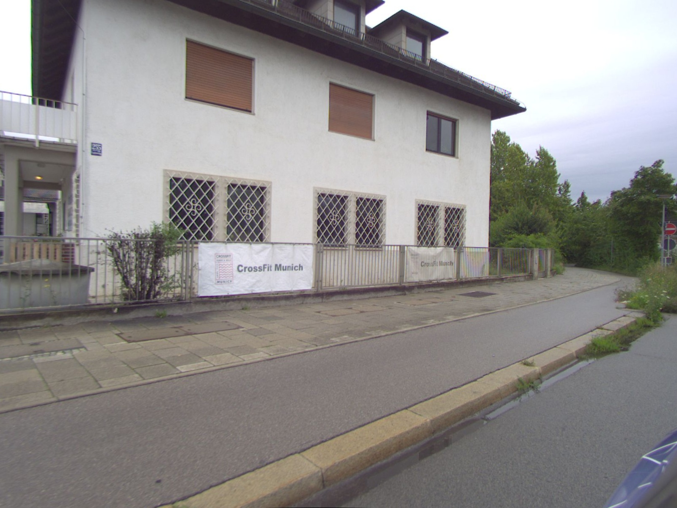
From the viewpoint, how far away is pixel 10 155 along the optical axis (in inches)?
360

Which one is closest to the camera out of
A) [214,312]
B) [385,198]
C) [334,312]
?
[214,312]

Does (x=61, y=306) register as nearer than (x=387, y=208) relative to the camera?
Yes

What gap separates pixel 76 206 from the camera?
891 cm

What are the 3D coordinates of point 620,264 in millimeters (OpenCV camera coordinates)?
(24907, 886, 38411)

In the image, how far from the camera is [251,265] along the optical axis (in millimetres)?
7698

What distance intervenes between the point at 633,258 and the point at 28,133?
3651cm

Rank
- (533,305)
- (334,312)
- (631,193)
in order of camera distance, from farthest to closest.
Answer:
(631,193), (533,305), (334,312)

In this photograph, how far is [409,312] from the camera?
794 centimetres

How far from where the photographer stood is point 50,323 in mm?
5534

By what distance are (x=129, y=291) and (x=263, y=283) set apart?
2.39m

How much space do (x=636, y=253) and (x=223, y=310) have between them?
3204cm

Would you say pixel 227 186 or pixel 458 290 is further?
pixel 458 290

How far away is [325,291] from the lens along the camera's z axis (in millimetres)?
10751

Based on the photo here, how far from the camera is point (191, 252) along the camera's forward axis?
272 inches

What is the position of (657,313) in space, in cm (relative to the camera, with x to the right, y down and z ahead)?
(712, 128, 976)

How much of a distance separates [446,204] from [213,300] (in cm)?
1026

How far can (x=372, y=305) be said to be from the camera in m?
8.59

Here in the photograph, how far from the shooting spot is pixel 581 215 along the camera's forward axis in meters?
62.7

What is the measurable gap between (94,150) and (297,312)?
5.35 meters

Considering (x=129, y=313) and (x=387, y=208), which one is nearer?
(x=129, y=313)

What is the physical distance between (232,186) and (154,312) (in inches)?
178

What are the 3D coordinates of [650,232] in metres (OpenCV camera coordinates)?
(19.81, -1.33, 27.67)
